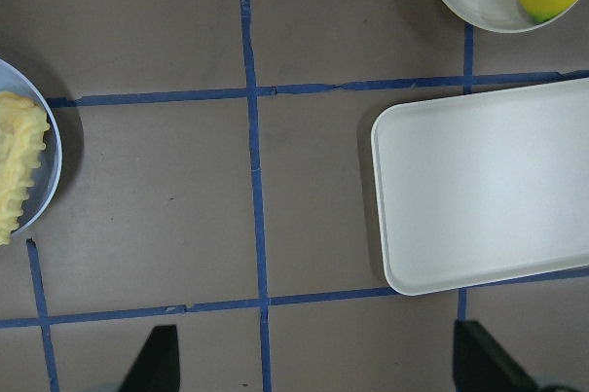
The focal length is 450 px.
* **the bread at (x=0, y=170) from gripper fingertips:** 0.38 m
